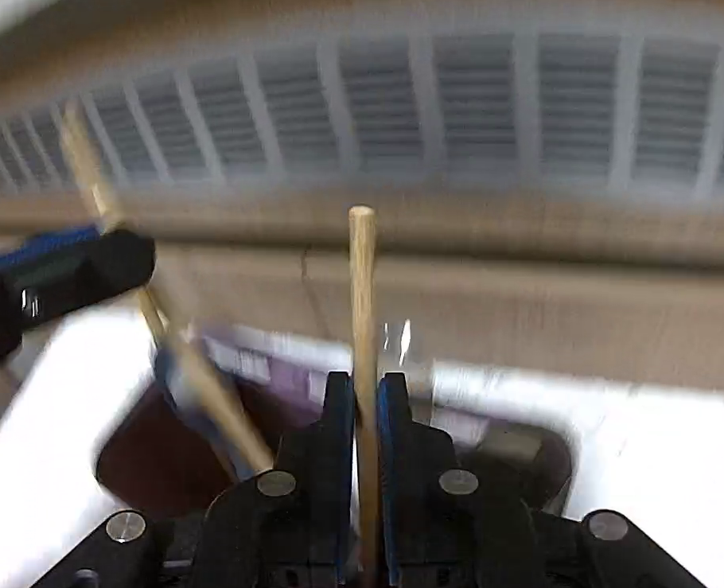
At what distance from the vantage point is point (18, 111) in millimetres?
249

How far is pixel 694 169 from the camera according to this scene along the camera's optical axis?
0.500 feet

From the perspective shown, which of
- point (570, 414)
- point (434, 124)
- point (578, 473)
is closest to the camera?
point (434, 124)

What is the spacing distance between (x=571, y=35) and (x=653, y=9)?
1.23 inches

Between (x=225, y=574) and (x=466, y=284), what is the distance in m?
0.20

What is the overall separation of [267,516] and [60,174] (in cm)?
30.2

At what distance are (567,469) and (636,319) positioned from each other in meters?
0.11

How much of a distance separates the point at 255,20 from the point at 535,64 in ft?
0.35

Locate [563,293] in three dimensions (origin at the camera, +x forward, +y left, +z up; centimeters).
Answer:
(22.5, -9.8, -0.1)

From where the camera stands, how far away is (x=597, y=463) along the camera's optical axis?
23.7 cm

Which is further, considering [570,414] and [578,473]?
[570,414]

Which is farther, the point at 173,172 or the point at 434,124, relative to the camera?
the point at 173,172

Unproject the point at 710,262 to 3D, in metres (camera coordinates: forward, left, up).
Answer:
(0.181, -0.158, 0.011)

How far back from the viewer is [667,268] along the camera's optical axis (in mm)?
196

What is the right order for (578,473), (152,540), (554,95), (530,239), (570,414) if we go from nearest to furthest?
(152,540) < (554,95) < (530,239) < (578,473) < (570,414)

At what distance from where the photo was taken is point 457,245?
0.23m

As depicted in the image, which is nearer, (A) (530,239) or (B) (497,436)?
(B) (497,436)

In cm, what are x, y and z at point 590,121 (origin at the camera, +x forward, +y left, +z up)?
(15.6, -8.3, 6.1)

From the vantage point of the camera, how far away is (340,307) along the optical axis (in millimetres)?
290

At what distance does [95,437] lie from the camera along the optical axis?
12.79 inches

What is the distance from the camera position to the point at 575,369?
0.26 m

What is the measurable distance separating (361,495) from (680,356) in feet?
0.66

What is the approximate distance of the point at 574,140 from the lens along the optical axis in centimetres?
16.4
